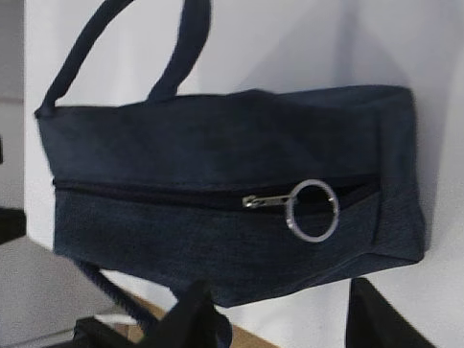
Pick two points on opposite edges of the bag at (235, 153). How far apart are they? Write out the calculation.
Physical span ≈ 25.7 cm
Opposite edges: (47, 153), (414, 153)
Apparent span = 414 - 47 = 367 px
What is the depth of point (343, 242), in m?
0.26
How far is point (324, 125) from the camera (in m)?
0.25
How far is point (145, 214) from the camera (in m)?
0.28
